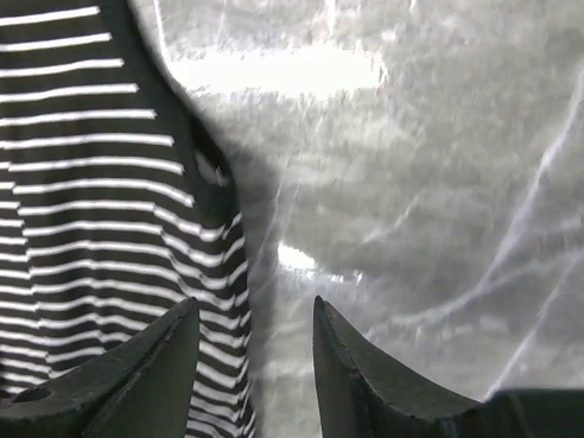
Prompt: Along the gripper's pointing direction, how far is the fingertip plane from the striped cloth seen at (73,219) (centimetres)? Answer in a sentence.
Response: To be level with the striped cloth seen at (73,219), the gripper must still advance 6.5cm.

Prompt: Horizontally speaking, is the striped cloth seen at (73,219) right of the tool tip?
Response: nope

